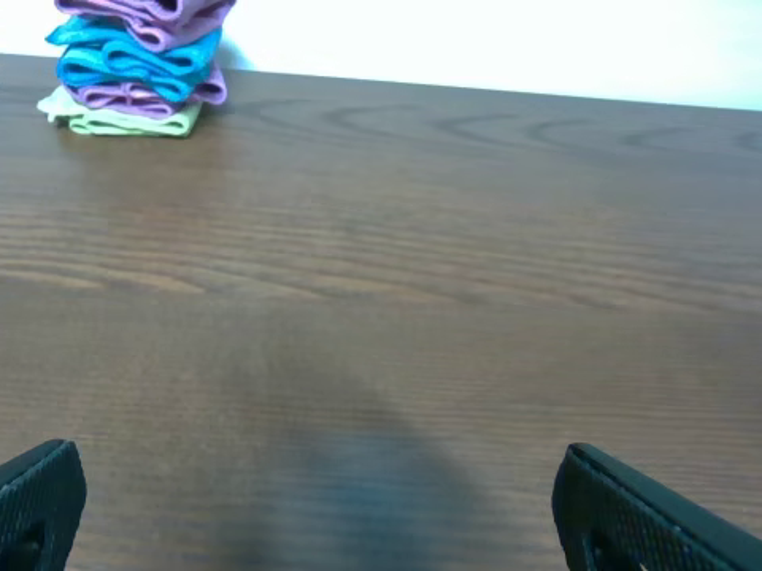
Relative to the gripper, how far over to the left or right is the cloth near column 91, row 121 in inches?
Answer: left 7.5
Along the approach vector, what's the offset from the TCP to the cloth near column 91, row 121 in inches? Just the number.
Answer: 15.1
